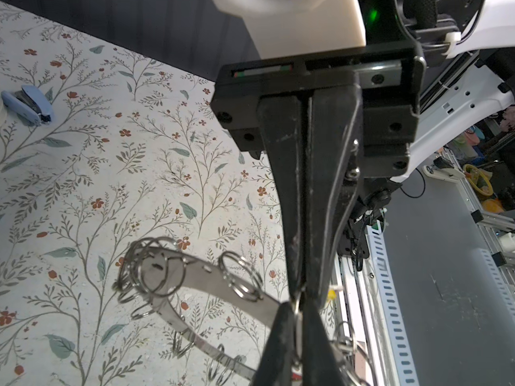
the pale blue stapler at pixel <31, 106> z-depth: 38.8 cm
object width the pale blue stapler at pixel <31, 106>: 6.2 cm
